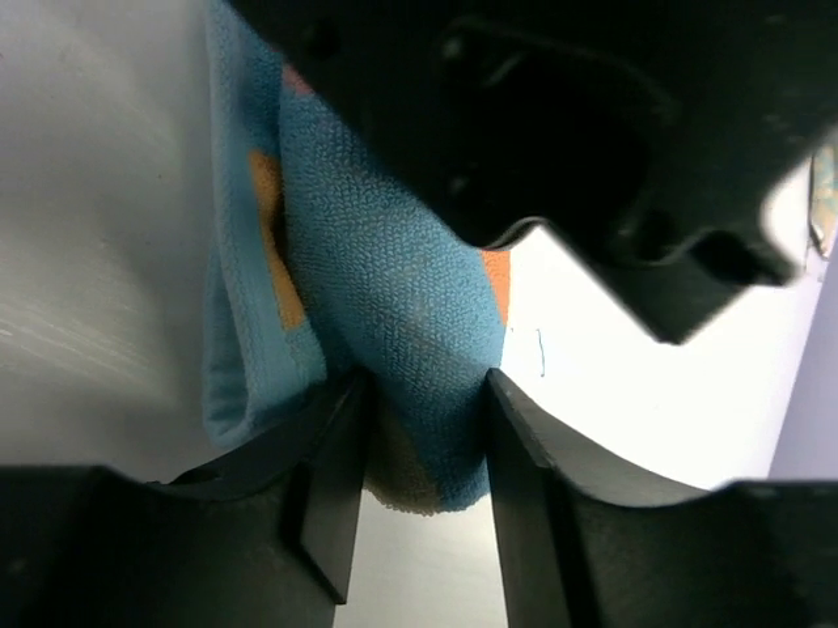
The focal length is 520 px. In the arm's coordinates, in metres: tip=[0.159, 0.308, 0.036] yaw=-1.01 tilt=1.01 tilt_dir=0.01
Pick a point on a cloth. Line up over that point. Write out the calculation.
Cloth: at (338, 275)
Spot straight below the gripper: (424, 384)
Error right in the image ≈ -0.034 m
Error up in the image ≈ 0.030 m
Image right, in the arm's axes = (cos(yaw), sin(yaw)) = (cos(-1.01), sin(-1.01)) = (0.532, -0.847)
Image up, in the arm's axes = (-sin(yaw), cos(yaw)) = (0.847, 0.532)
Move = error right × image right + error up × image up = -0.034 × (0.532, -0.847) + 0.030 × (0.847, 0.532) = (0.007, 0.045) m
New position = tip + move = (0.159, 0.308) + (0.007, 0.045) = (0.166, 0.353) m
Distance to move = √(0.007² + 0.045²) = 0.046 m
Lined up to begin with (within 0.02 m)? 0.046 ≥ 0.02, so no
